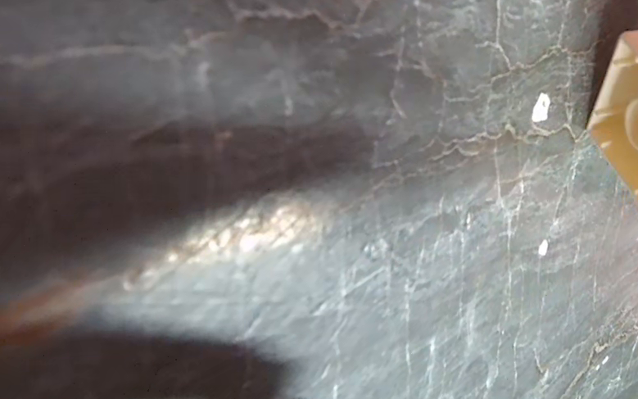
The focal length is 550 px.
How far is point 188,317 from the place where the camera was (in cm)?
9.6

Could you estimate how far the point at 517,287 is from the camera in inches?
5.89

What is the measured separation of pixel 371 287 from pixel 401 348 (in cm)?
2.2

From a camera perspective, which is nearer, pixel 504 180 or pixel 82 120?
pixel 82 120

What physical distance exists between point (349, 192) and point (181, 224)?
2.8 cm

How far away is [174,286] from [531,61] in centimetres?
8.1

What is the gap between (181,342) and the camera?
0.316 ft

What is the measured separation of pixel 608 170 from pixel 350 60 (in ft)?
0.353

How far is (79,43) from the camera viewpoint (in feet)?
0.236

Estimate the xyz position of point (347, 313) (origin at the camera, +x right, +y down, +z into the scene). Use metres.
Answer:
(0.007, 0.020, 0.115)

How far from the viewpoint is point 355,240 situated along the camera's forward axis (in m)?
0.108

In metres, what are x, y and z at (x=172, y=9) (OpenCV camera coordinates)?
(-0.017, -0.022, 0.075)

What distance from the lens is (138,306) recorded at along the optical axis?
9.0 centimetres

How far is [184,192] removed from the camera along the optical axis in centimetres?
8.6

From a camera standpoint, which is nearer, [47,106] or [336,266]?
[47,106]

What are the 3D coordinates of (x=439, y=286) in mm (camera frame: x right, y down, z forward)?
(28, 19, 128)

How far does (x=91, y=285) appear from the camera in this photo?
0.085 metres

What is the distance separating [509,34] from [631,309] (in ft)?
0.518

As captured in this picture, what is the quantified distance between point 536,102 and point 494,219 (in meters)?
0.029

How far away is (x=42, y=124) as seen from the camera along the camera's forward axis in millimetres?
74
